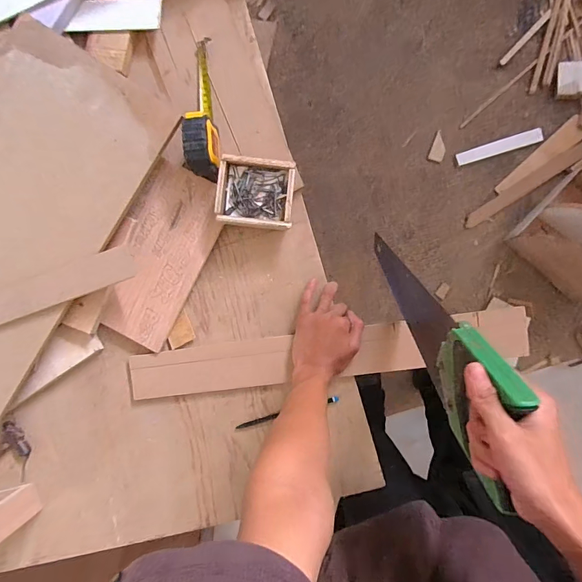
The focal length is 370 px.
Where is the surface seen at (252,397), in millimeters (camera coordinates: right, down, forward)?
(-62, 170, 587)

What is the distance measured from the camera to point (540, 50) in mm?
1238

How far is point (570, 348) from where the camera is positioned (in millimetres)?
1251

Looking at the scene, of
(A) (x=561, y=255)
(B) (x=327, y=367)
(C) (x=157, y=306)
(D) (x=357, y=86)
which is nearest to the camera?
(B) (x=327, y=367)

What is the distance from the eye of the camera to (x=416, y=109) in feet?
4.220

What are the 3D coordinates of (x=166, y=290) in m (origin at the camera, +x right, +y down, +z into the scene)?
(-0.197, 0.000, 0.583)

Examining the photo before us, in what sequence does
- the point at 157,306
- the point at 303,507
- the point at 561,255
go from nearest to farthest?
the point at 303,507
the point at 157,306
the point at 561,255

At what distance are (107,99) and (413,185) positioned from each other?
1027 mm

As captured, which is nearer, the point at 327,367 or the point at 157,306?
the point at 327,367

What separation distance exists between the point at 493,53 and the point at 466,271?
717 millimetres

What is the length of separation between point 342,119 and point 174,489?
1230 millimetres

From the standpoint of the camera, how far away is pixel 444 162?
1.277 metres

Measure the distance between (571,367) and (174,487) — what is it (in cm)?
130.0

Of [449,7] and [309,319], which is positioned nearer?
[309,319]

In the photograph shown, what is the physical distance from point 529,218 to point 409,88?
59.2cm

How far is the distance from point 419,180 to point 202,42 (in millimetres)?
920

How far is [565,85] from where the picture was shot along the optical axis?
3.954 feet

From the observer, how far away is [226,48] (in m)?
0.577

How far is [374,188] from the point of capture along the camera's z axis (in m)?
1.320

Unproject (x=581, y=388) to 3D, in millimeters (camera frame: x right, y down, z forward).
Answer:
(953, 324, 1255)

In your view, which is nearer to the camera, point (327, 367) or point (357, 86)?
point (327, 367)

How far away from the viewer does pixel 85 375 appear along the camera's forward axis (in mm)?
598

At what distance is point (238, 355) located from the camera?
0.589 metres
